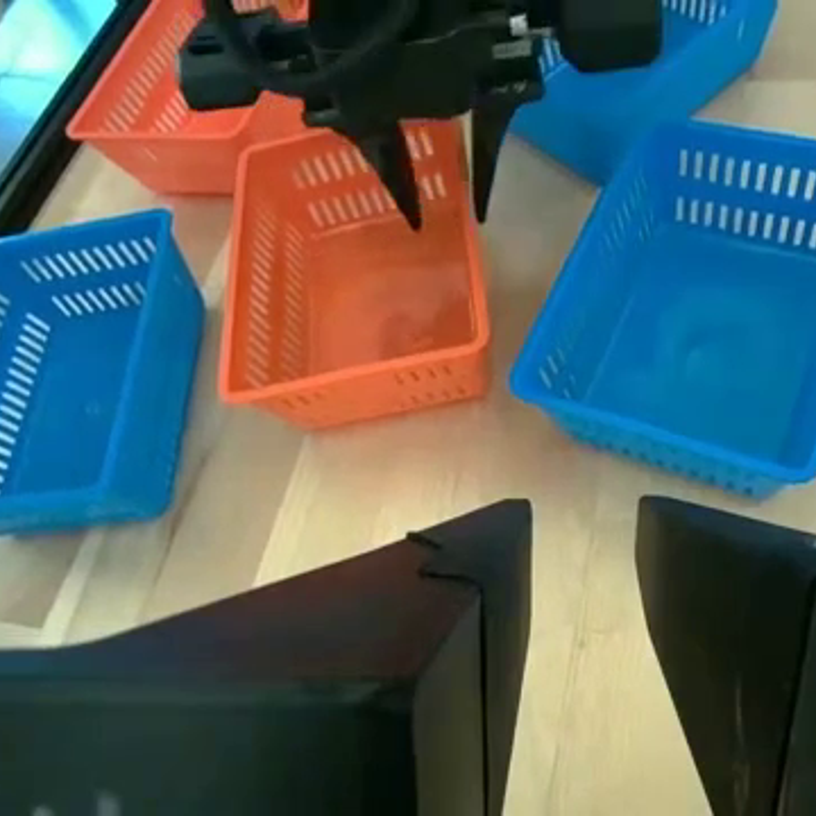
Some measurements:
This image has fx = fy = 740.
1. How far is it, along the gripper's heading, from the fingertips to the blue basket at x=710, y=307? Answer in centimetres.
About 25.3 centimetres
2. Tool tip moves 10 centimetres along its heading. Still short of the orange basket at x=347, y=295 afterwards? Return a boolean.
True
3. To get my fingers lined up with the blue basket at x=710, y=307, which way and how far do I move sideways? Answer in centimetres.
8.4 centimetres to the right
